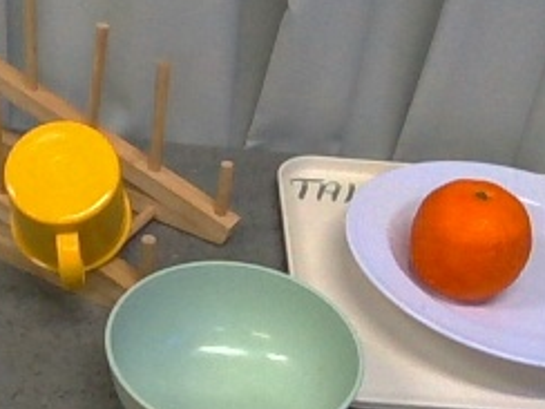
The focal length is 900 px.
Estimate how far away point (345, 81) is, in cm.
72.6
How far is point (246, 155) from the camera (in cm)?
76.6
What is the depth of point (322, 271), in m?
0.63
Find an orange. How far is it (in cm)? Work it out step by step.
Pixel: (470, 238)
Edge pixels: (470, 179), (470, 302)
Apparent size = 302 - 179 = 123 px
True size ≈ 8.0 cm
Depth = focal length * true size / apparent size = 900 * 8.0 / 123 = 58.5 cm
